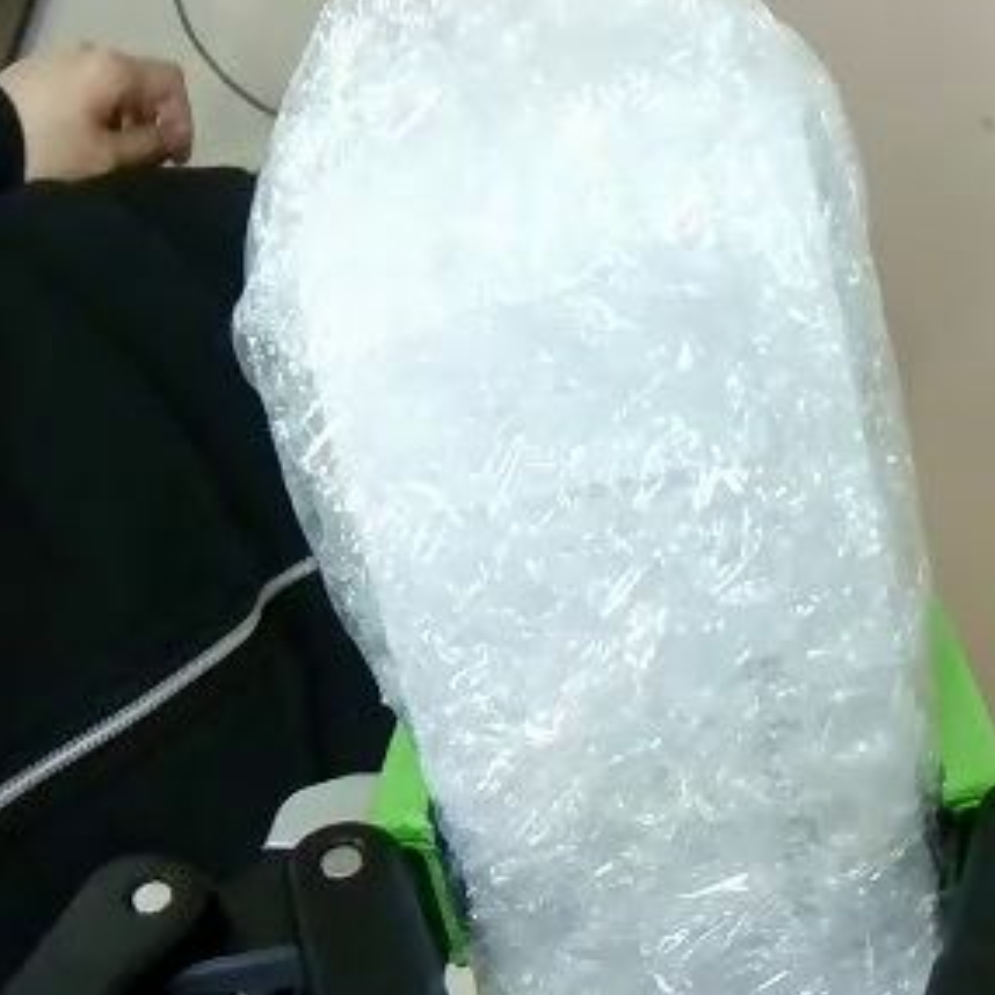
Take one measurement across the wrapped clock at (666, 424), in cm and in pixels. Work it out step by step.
Physical size ~ 5.4 cm
Endpoints: (288, 493), (897, 382)
Size in the image = sqrt((897 - 288)**2 + (493 - 382)**2) = 619 px
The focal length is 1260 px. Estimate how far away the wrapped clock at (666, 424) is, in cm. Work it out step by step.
Depth = focal length * physical size / size in the image = 1260 * 5.4 / 619 = 11.0 cm
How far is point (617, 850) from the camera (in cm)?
11.1
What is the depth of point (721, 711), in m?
0.108
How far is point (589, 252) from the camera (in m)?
0.099
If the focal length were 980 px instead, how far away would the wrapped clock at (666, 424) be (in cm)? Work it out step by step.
Depth = focal length * physical size / size in the image = 980 * 5.4 / 619 = 8.5 cm
